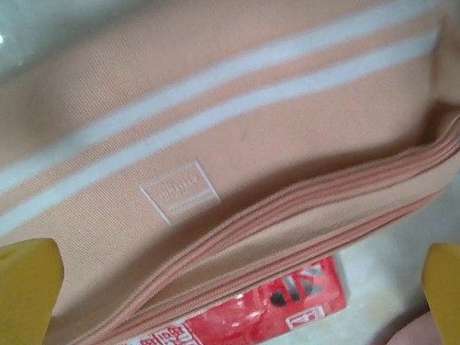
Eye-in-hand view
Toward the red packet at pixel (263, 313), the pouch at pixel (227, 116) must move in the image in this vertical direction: down.
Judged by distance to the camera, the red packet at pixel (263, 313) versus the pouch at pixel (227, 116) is farther.
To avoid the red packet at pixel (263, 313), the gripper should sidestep left.
